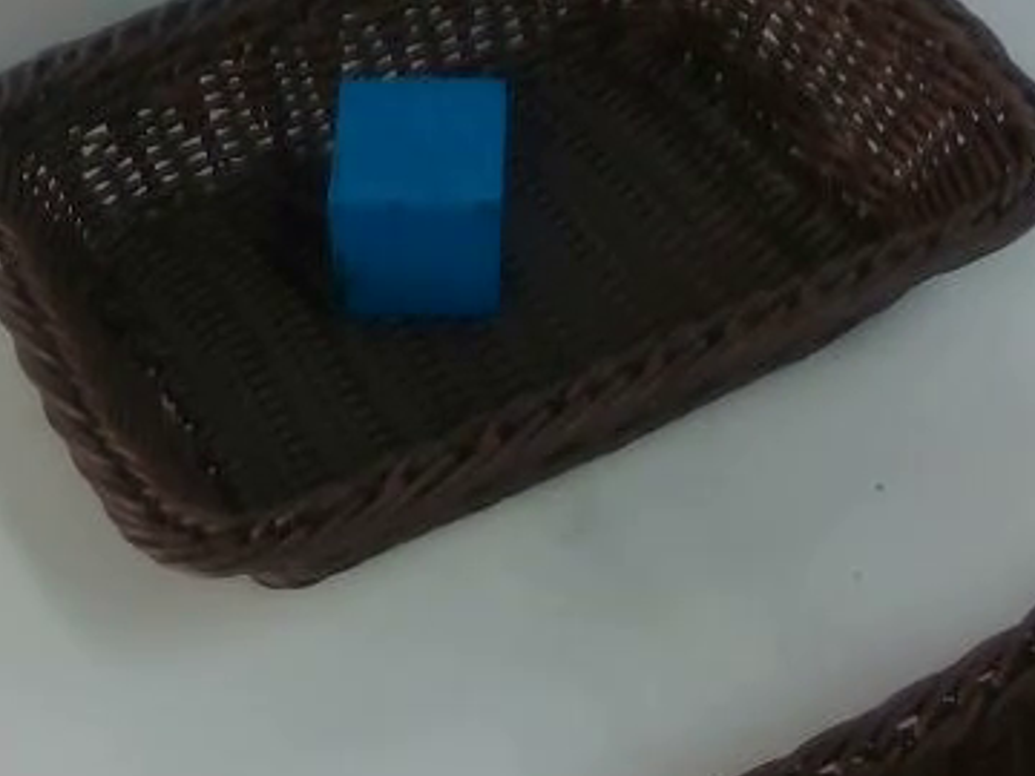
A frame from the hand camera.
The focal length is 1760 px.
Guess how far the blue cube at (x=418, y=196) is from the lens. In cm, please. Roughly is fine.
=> Roughly 49 cm.
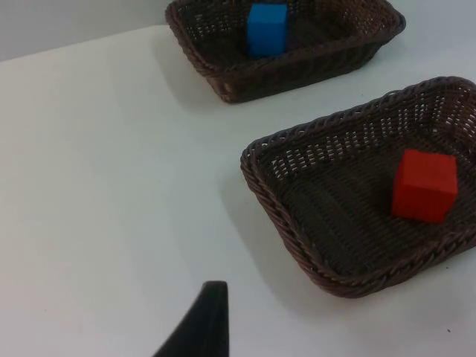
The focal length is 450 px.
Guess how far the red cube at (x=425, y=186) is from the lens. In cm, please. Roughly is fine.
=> Roughly 43 cm.
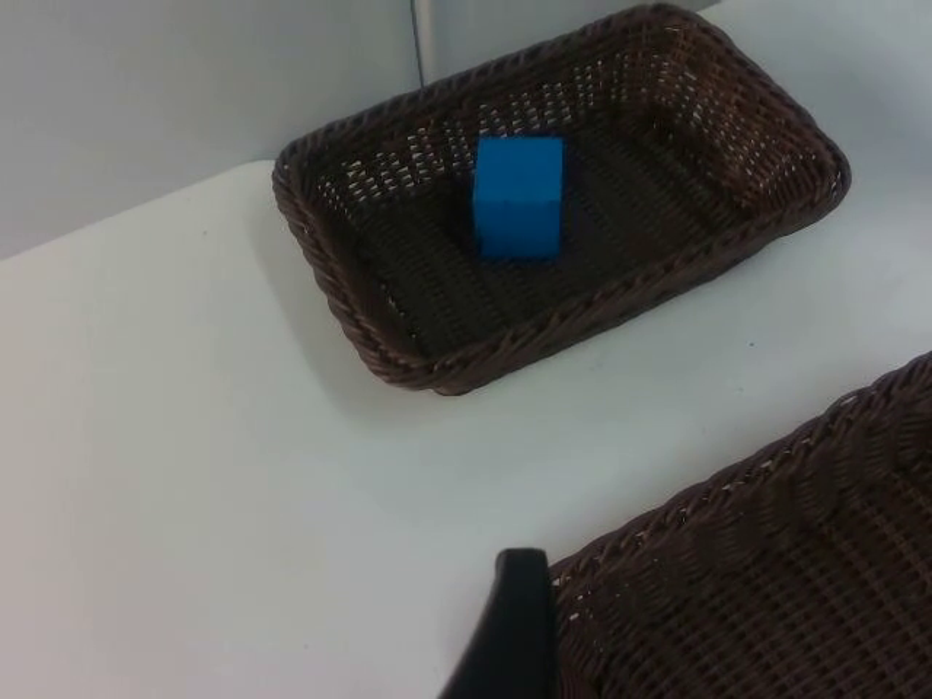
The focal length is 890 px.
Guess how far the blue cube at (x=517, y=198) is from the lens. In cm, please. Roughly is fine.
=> Roughly 49 cm.
